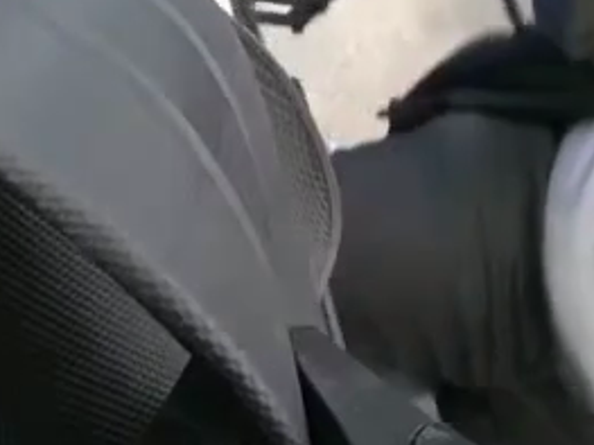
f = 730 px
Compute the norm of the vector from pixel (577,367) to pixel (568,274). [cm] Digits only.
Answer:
9.5
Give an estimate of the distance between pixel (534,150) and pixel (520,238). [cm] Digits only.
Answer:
10.7
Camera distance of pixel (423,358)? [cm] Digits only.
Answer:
83.3
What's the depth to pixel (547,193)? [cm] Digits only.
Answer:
84.2
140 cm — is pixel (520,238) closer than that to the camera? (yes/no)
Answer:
Yes
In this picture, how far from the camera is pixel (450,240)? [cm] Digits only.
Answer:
82.2
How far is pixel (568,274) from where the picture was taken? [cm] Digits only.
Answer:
80.2
